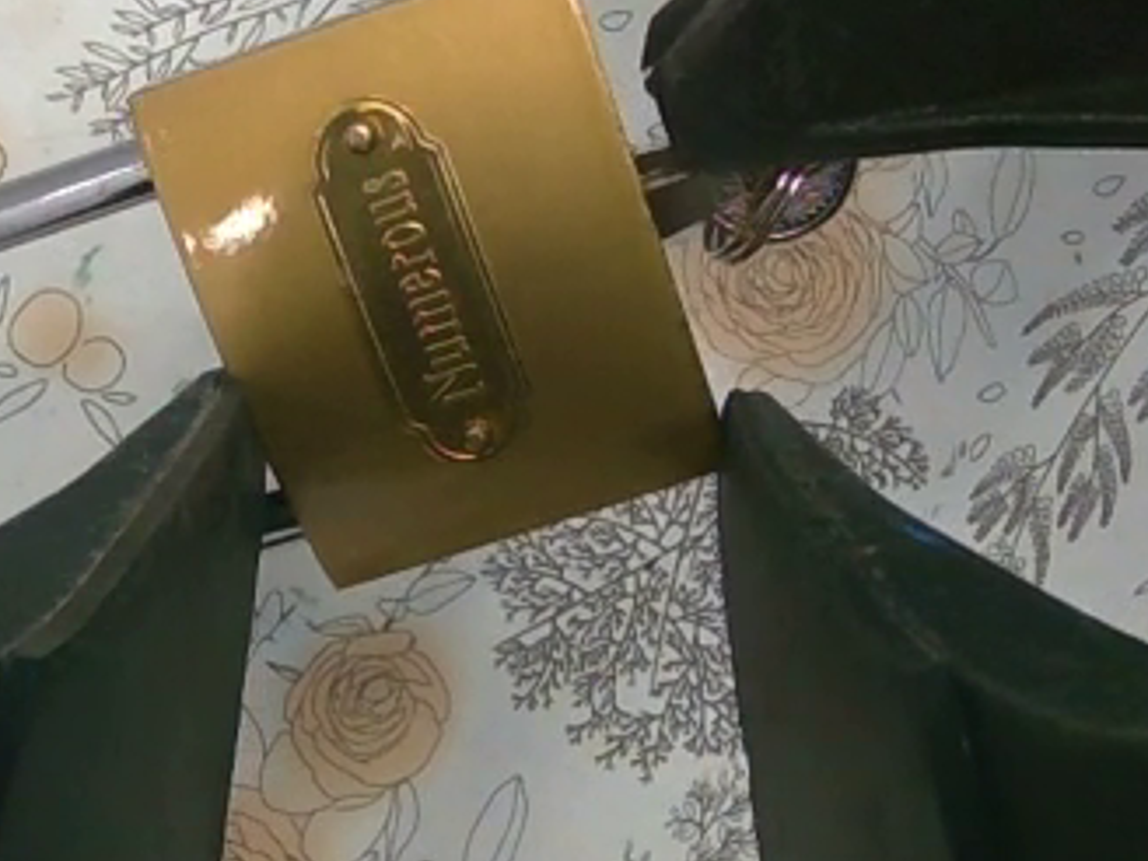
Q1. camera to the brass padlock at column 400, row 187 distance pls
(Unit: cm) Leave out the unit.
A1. 13.2

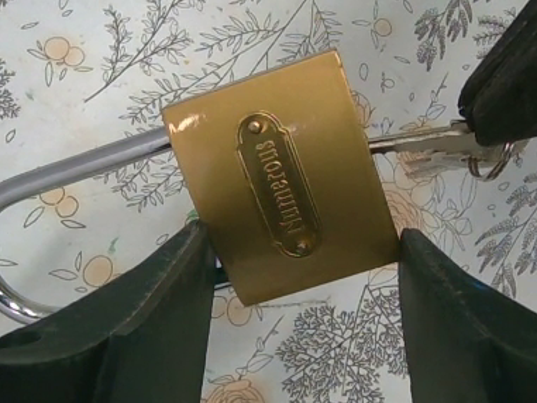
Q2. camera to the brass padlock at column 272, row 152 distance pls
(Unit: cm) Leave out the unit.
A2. 13.2

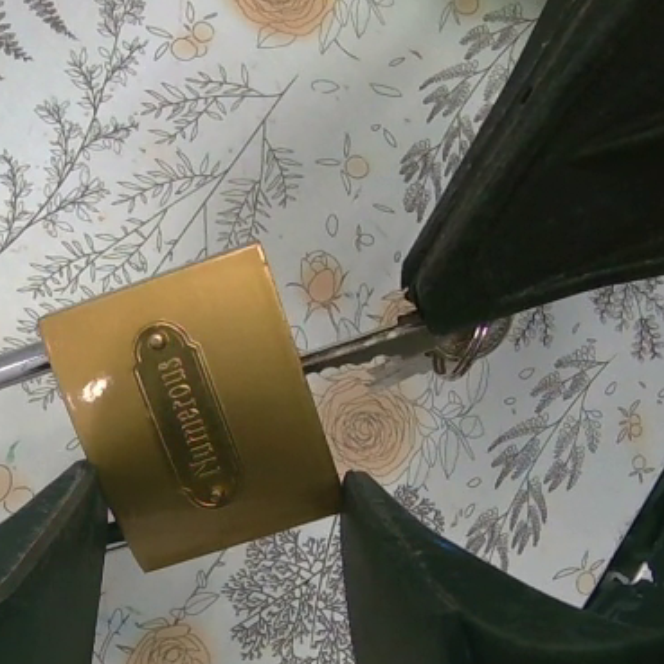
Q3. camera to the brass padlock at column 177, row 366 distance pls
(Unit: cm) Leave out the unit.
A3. 13.2

